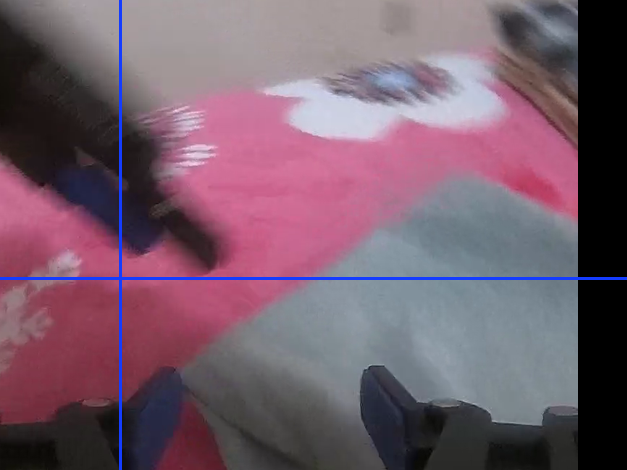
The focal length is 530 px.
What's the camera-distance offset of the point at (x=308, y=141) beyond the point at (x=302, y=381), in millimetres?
201 millimeters
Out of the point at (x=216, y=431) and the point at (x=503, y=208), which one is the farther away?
the point at (x=503, y=208)
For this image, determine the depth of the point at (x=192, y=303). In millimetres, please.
294 millimeters
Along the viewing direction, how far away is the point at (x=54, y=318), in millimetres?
289 millimeters
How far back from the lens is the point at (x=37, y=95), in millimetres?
143 millimeters
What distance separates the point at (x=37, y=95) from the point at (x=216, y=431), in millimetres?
149 millimeters
